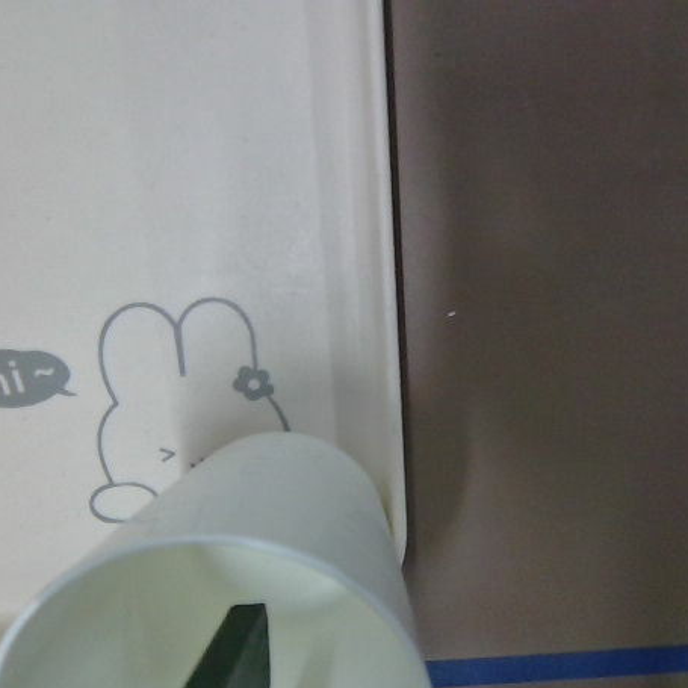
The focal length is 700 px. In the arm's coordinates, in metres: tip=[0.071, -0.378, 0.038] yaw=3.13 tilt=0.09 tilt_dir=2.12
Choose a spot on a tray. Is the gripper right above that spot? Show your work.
Tray: pixel (170, 288)
Where the gripper would land: (469, 526)
Gap right in the picture ~ -0.080 m
Gap up in the picture ~ 0.074 m
Picture right, in the arm's axes = (cos(yaw), sin(yaw)) = (cos(3.13), sin(3.13)) = (-1.000, 0.012)
Picture up, in the arm's axes = (-sin(yaw), cos(yaw)) = (-0.012, -1.000)
Move = gap right * picture right + gap up * picture up = -0.080 * (-1.000, 0.012) + 0.074 * (-0.012, -1.000) = (0.079, -0.075) m
Target = tip + move = (0.071, -0.378) + (0.079, -0.075) = (0.150, -0.453) m
Length of the move = sqrt(0.079**2 + (-0.075)**2) = 0.109 m
Lined up (within 0.02 m)? 0.109 >= 0.02, so no
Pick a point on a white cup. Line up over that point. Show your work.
White cup: pixel (277, 522)
Where the gripper would land: (469, 526)
Gap right in the picture ~ -0.041 m
Gap up in the picture ~ 0.036 m
Picture right, in the arm's axes = (cos(yaw), sin(yaw)) = (cos(3.13), sin(3.13)) = (-1.000, 0.012)
Picture up, in the arm's axes = (-sin(yaw), cos(yaw)) = (-0.012, -1.000)
Move = gap right * picture right + gap up * picture up = -0.041 * (-1.000, 0.012) + 0.036 * (-0.012, -1.000) = (0.041, -0.036) m
Target = tip + move = (0.071, -0.378) + (0.041, -0.036) = (0.112, -0.414) m
Length of the move = sqrt(0.041**2 + (-0.036)**2) = 0.055 m
Lined up to begin with (within 0.02 m)? 0.055 >= 0.02, so no
